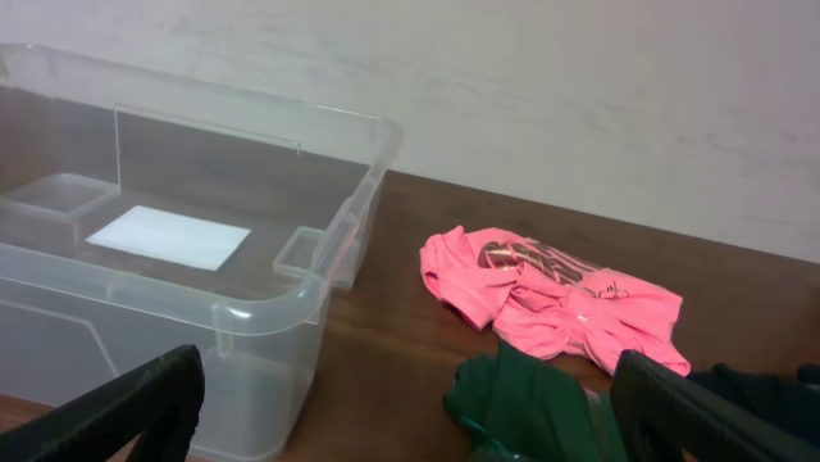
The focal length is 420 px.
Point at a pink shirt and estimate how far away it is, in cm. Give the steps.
Position in the image: (565, 306)
Edges: (422, 257), (676, 350)
Size in the image = sqrt((676 - 422)^2 + (350 - 257)^2) = 270 px
Physical size: about 22.1 cm
Distance = focal length * physical size / size in the image = 420 * 22.1 / 270 = 34.4 cm
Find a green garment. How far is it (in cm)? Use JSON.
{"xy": [522, 406], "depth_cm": 23.8}
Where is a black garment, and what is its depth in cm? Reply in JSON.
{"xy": [775, 398], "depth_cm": 31.2}
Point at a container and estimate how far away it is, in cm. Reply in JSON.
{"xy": [126, 136], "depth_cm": 41.1}
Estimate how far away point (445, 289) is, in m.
0.358
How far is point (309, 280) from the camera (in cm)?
18.1
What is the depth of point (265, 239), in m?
0.401
